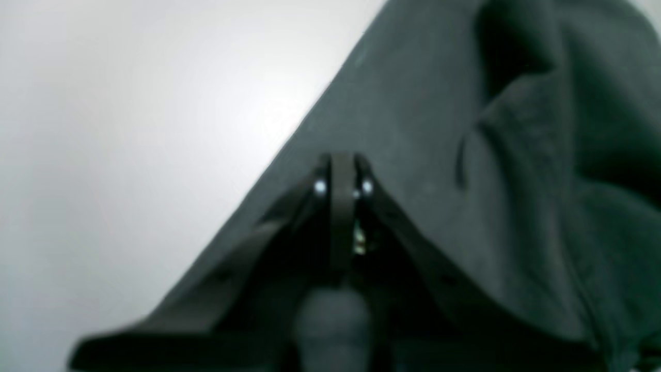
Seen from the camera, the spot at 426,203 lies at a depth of 130 mm.
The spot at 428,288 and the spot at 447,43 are 134 mm apart.
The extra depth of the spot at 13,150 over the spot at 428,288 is 46 mm.
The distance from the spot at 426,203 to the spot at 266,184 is 73 mm.
